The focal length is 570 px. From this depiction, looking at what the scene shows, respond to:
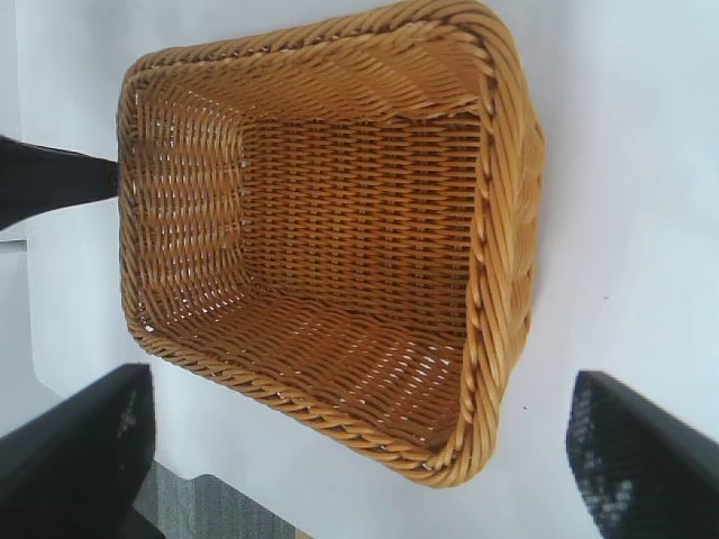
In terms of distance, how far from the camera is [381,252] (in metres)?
0.345

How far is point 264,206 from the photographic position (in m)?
0.408

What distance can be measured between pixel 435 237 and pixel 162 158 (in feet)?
0.645

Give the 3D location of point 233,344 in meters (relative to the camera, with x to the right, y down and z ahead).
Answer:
(-0.080, 0.054, 0.356)

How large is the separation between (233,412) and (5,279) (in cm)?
42.4

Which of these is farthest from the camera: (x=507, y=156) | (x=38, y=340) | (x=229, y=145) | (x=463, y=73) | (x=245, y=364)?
(x=38, y=340)

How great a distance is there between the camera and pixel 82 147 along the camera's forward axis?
565 millimetres

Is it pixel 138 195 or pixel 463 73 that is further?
pixel 138 195

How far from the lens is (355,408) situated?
275 mm

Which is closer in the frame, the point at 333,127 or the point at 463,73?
the point at 463,73

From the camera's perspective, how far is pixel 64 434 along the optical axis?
88 millimetres

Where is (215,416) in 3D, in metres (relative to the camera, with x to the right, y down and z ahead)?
(-0.120, 0.129, 0.469)

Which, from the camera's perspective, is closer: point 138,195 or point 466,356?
point 466,356

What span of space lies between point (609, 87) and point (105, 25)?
45.2cm

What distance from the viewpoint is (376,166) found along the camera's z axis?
342mm

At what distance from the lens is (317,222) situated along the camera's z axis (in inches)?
14.79

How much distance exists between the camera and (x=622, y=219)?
0.264 meters

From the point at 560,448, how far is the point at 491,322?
0.125 m

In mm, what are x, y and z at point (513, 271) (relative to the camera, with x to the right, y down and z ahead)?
(58, 5, 221)

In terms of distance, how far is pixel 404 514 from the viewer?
353 millimetres

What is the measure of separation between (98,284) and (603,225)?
0.483 m

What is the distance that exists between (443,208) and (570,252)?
71 millimetres

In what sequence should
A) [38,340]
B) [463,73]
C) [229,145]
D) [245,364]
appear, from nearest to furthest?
[463,73]
[245,364]
[229,145]
[38,340]
